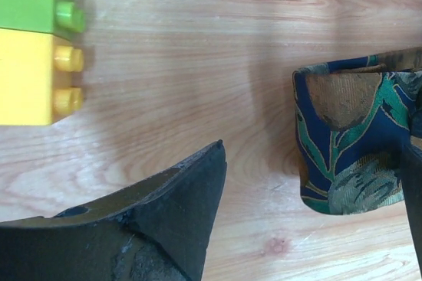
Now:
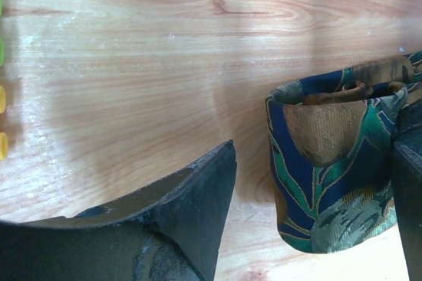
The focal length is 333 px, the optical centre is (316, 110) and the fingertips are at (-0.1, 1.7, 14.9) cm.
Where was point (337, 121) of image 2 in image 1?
[353, 88]
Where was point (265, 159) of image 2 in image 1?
[293, 134]
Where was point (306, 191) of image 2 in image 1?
[324, 153]
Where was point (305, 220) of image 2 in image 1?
[323, 182]
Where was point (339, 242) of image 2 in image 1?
[354, 205]
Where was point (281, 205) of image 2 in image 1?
[303, 169]
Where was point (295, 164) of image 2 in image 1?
[315, 129]
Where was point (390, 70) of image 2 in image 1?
[414, 60]
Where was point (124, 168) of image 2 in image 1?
[171, 130]
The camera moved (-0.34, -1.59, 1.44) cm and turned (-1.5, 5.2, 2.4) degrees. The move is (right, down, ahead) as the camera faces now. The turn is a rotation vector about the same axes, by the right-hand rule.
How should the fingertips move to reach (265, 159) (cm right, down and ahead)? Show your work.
In image 1: (293, 134)
Lens distortion: small
Corrected for the turn = (293, 134) rotated by (1.5, -5.2, -2.4) degrees = (263, 127)
Shift in y = 127 - 159 = -32 px
Pixels from centre = 127 - 110 = 17 px
Depth = (focal length * move down - pixels from centre * move ahead) / shift = (333 * (-1.59) - 17 * 1.44) / (-32) = (-529.47 - 24.48) / (-32) = -553.95 / (-32) = 17.3 cm
Right of the camera = (x - centre x) * depth / focal length = (265 - 316) * 17.3 / 333 = -2.6 cm
Down from the camera = (y - centre y) * depth / focal length = (159 - 110) * 17.3 / 333 = 2.5 cm
From the fingertips = (right, down, depth) - fingertips = (-2.6, 2.5, 17.3) - (-0.1, 1.7, 14.9) = (-2.5, 0.8, 2.4) cm
Is that point where the fingertips would close? no
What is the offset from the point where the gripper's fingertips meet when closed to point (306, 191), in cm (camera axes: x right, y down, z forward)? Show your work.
In image 1: (324, 153)
Lens distortion: small
Corrected for the turn = (324, 153) rotated by (1.5, -5.2, -2.4) degrees = (295, 144)
Shift in y = 144 - 191 = -47 px
Pixels from centre = 144 - 110 = 34 px
Depth = (focal length * move down - pixels from centre * move ahead) / shift = (333 * (-1.59) - 34 * 1.44) / (-47) = (-529.47 - 48.96) / (-47) = -578.43 / (-47) = 12.3 cm
Right of the camera = (x - centre x) * depth / focal length = (306 - 316) * 12.3 / 333 = -0.4 cm
Down from the camera = (y - centre y) * depth / focal length = (191 - 110) * 12.3 / 333 = 3.0 cm
From the fingertips = (right, down, depth) - fingertips = (-0.4, 3.0, 12.3) - (-0.1, 1.7, 14.9) = (-0.3, 1.3, -2.6) cm
Is that point where the fingertips would close? maybe
